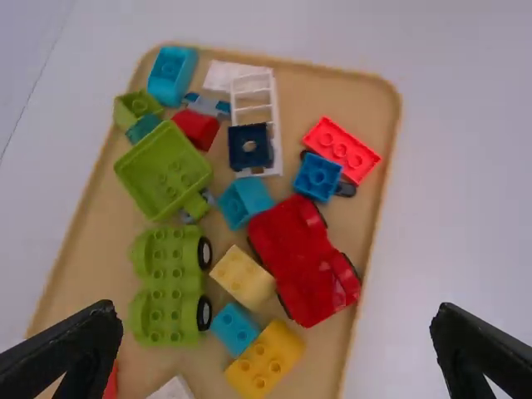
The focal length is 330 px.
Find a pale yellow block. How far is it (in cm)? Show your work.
Location: (243, 278)
Edge pixels: (220, 258), (268, 300)
Apparent size = √((268 - 220)² + (300 - 258)²) = 64 px
True size ≈ 5.2 cm
Depth = focal length · true size / apparent size = 330 · 5.2 / 64 = 26.8 cm
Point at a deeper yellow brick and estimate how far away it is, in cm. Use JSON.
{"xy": [265, 362], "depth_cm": 24.1}
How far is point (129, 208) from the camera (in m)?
0.30
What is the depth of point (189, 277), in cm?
25.9
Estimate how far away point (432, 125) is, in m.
0.29
